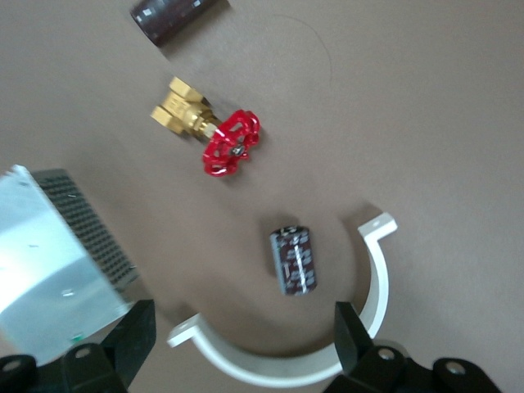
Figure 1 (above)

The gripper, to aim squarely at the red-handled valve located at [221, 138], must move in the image up.
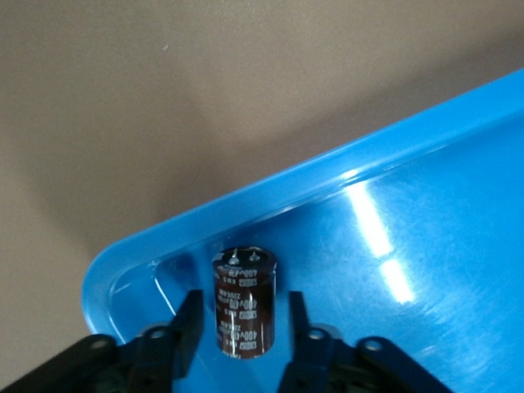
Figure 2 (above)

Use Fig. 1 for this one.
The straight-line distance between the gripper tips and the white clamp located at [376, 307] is 0.123 metres.
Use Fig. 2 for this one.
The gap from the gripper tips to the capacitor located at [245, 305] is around 0.034 metres.
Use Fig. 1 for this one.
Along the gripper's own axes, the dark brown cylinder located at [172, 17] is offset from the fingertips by 0.053 metres left, 0.183 metres up and 0.068 metres forward.
